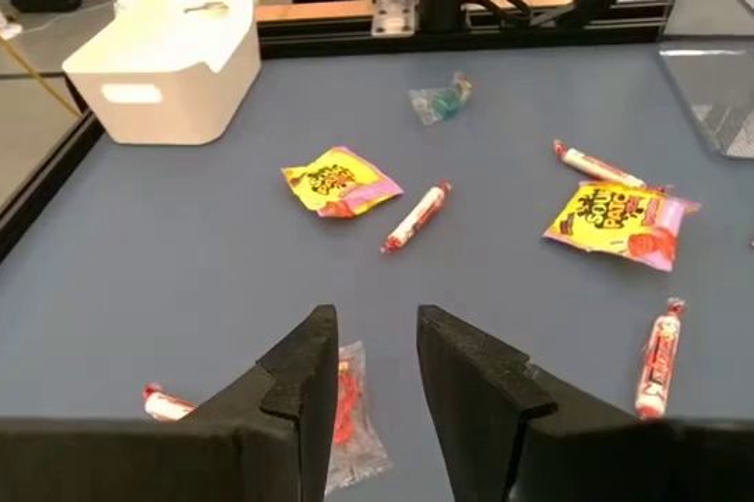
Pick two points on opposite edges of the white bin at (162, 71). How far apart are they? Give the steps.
True size: about 19.3 cm
Opposite edges: (66, 72), (257, 72)
Size in the image = 257 - 66 = 191 px
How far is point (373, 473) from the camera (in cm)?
22.8
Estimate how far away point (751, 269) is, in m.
0.285
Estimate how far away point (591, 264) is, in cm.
30.1
